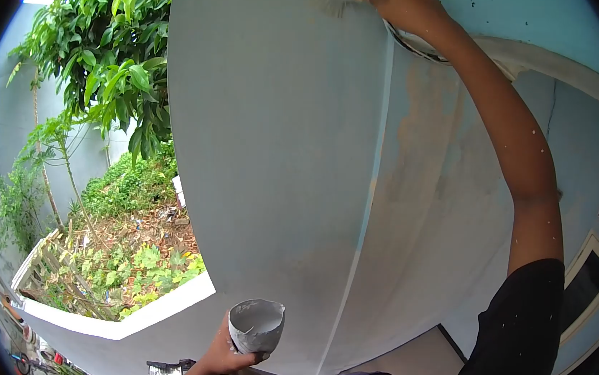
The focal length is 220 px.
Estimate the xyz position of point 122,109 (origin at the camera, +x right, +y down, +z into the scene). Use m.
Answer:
(-1.006, -0.446, 0.891)

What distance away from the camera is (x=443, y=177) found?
590 millimetres

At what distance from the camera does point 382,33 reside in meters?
0.335

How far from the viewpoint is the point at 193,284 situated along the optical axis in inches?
25.19

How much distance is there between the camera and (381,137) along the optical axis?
1.471 ft

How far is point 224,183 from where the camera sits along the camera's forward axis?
40.8 cm

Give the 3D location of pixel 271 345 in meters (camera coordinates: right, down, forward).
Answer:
(-0.048, 0.260, 0.295)

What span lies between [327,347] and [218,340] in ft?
3.298

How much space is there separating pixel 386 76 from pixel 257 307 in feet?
1.660

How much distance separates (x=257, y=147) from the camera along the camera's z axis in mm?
394

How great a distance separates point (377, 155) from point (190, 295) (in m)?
0.687

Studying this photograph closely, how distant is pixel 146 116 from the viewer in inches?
41.35

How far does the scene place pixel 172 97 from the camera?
0.998 ft

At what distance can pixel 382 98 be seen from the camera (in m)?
0.412

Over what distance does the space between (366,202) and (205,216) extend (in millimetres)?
379

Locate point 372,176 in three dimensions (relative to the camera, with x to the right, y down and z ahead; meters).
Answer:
(0.172, -0.025, 0.499)

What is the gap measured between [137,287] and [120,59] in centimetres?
186.7

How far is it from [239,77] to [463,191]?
81.9 cm
